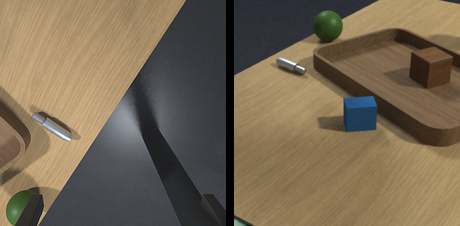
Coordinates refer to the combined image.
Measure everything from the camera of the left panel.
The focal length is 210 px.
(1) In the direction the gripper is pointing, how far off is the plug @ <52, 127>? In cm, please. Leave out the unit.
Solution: 9.4
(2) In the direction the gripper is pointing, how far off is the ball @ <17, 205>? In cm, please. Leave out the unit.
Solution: 7.1
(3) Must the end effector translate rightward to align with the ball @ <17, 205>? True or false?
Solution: false
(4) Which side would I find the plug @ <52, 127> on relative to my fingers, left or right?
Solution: left
